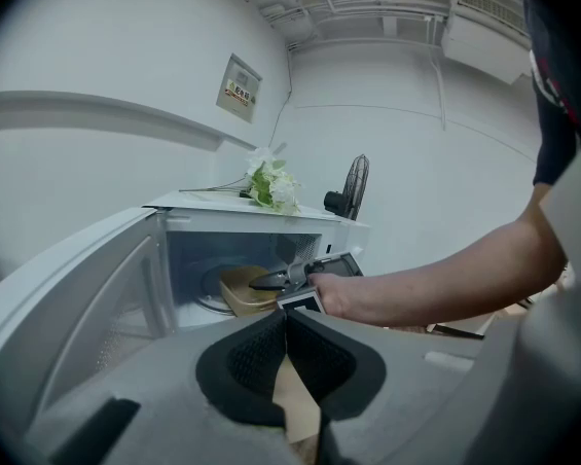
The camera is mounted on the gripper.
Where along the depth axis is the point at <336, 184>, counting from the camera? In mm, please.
I'd estimate 1532 mm.
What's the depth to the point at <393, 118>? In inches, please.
Roughly 45.9 in from the viewpoint.
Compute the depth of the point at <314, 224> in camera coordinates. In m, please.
The depth is 0.302 m.
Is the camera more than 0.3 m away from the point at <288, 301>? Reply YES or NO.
NO
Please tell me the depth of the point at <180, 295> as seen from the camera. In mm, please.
Somewhere near 284 mm.
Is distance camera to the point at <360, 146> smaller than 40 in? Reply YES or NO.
NO
